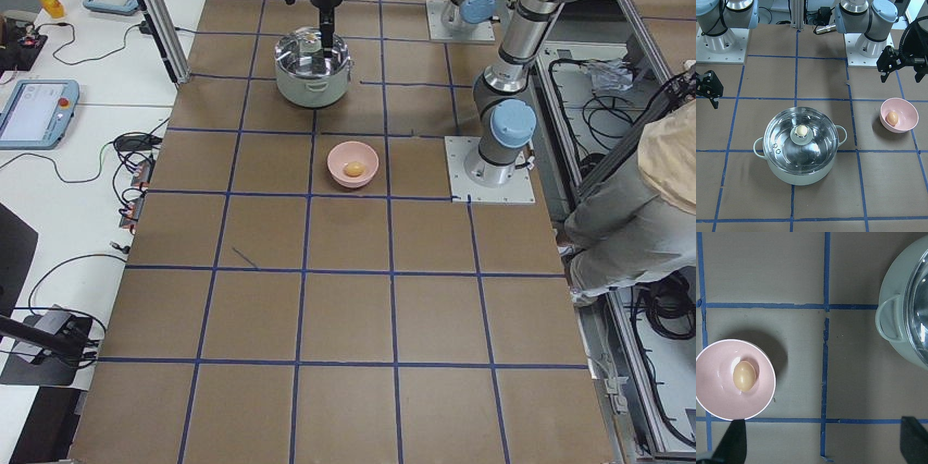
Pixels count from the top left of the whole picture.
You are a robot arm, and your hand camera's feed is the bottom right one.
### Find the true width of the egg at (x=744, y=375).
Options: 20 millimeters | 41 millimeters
41 millimeters

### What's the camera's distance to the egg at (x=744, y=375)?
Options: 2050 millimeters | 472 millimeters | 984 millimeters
472 millimeters

